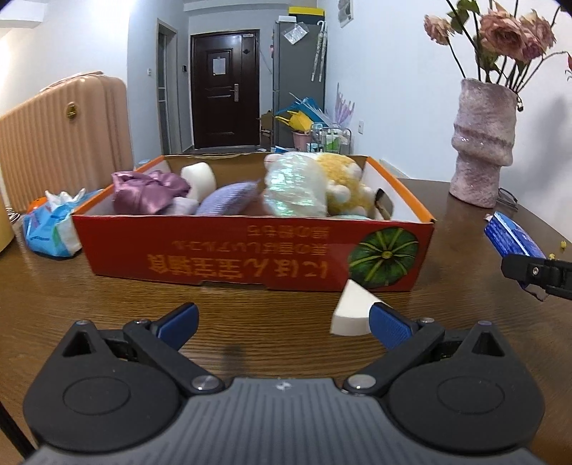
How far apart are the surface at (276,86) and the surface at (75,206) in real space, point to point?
My estimate is 277.9 centimeters.
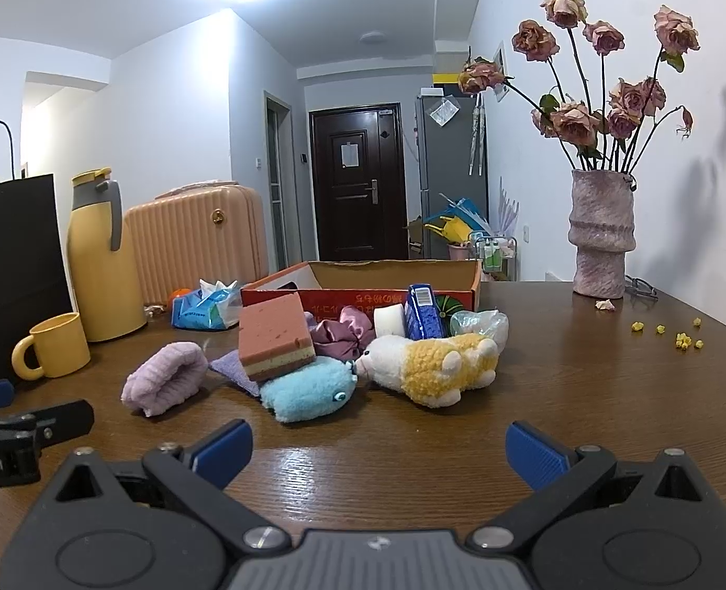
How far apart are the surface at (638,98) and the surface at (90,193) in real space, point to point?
My estimate is 93.9 centimeters.
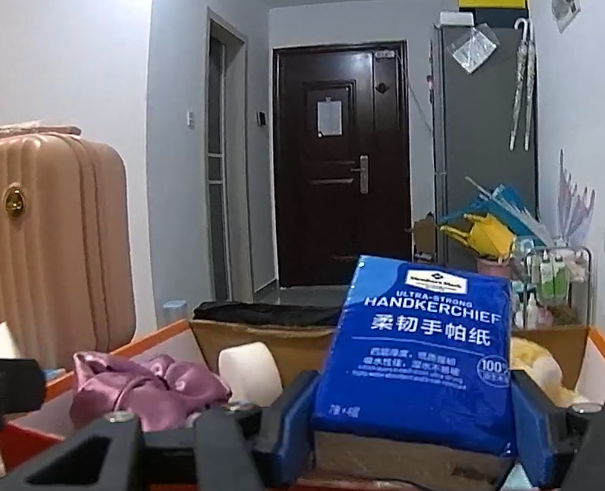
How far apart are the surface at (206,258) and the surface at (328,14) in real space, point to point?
My estimate is 250.0 centimeters.
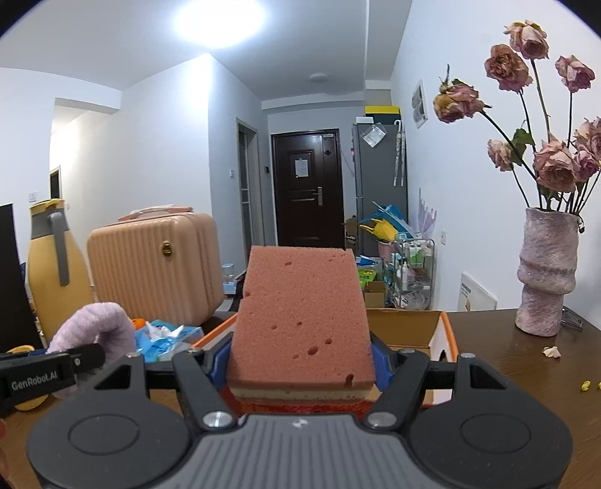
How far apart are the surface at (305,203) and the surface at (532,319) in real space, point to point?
My estimate is 454.2 centimeters.
